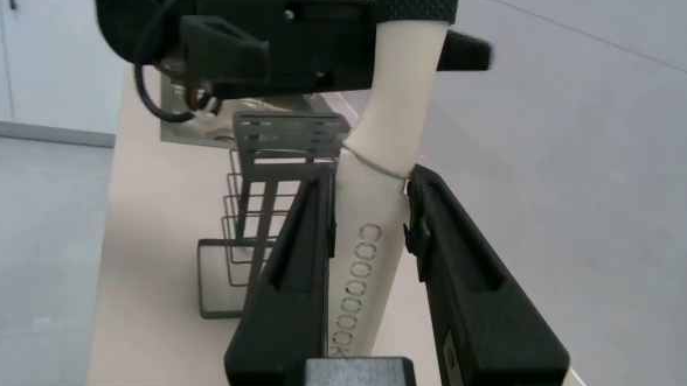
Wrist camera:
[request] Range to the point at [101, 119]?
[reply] 5.1 ft
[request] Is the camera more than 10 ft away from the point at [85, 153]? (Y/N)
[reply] N
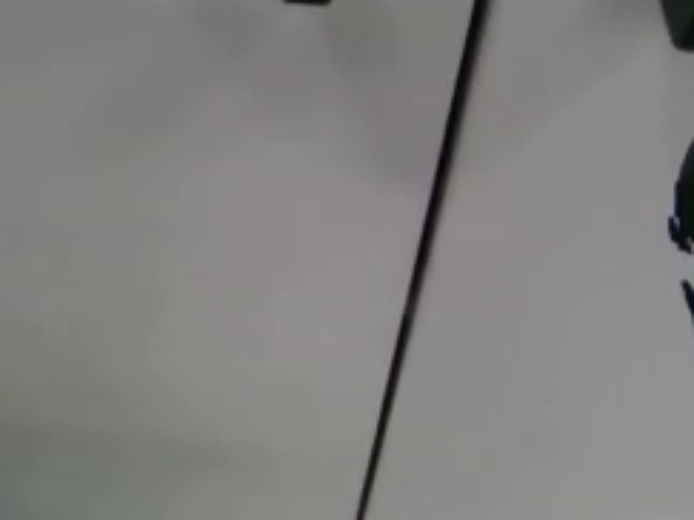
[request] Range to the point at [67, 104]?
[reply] 0.7 ft
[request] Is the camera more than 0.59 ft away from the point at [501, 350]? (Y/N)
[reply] Y
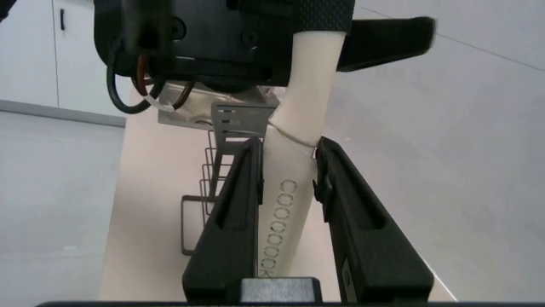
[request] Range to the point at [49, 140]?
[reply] 5.0 ft
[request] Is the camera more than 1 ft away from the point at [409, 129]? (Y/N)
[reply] Y
